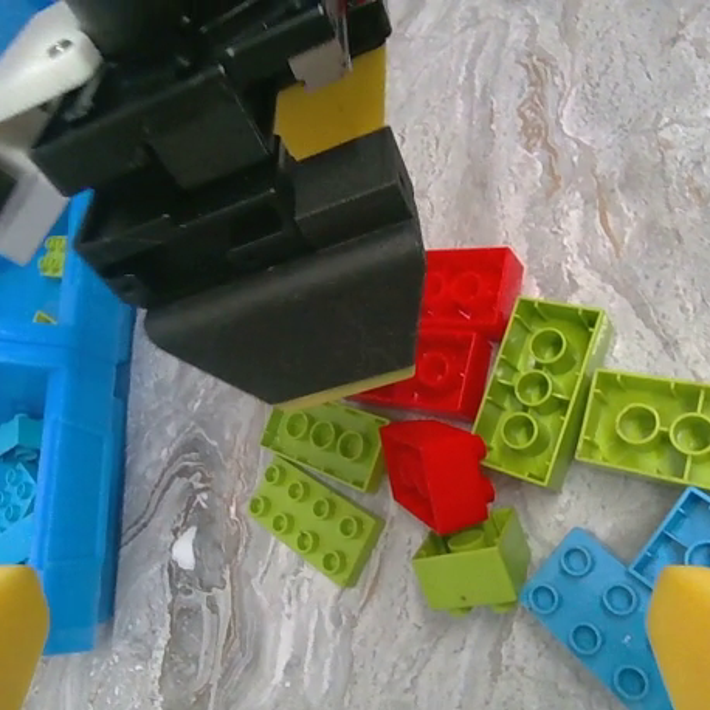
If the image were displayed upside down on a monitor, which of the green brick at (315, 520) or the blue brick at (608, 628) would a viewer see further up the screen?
The blue brick.
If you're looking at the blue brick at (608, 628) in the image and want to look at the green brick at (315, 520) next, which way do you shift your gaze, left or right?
Left.
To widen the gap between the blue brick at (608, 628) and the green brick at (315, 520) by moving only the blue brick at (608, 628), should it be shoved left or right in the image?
Right.
